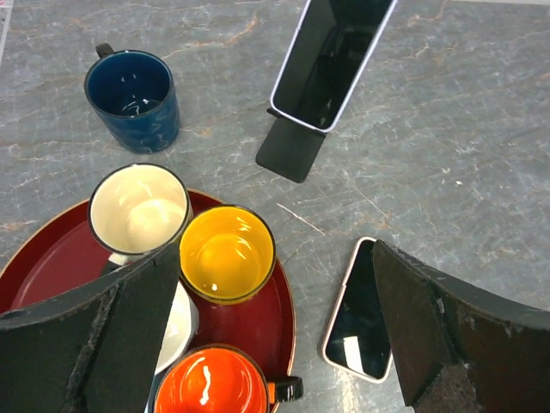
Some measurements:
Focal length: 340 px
With pixel rows counted downward from the top edge, which has the larger row number, the phone or the orange mug at (207, 388)?
the orange mug
Which gripper side, left or right, should face away from the phone for a sideways push, as the camera sees it?
left
If some code reports x(the cream mug at (139, 211)) > x(the phone) for this photo, which way across the image, right or left, does its x-axis run?
left
Is the cream mug at (139, 211) closer to the image's left edge than to its right edge?
yes
